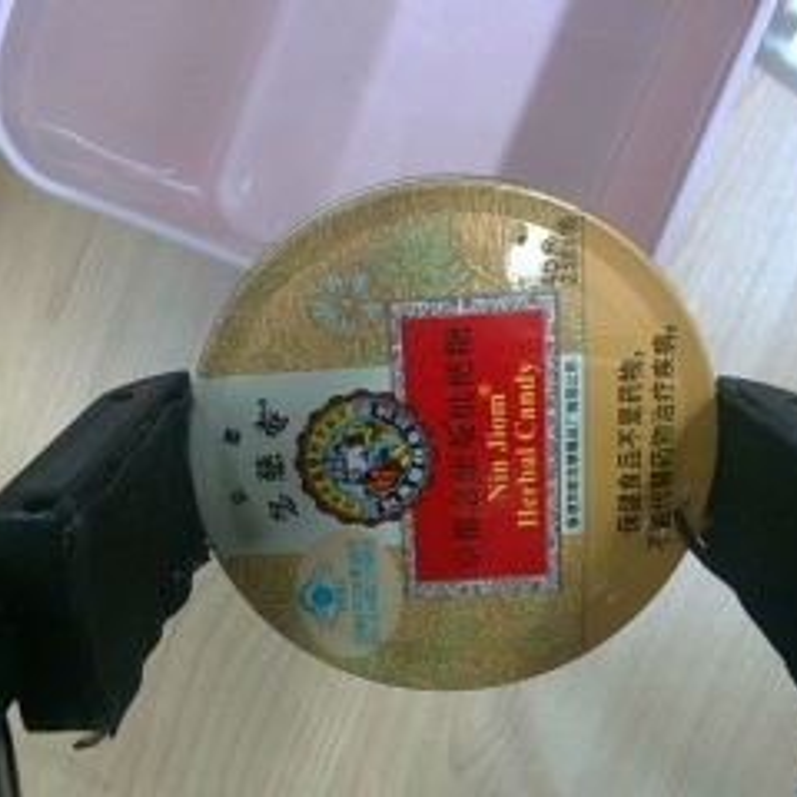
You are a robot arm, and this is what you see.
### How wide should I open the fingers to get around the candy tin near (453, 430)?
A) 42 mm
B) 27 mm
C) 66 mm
C

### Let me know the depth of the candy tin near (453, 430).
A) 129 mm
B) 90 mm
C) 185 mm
B

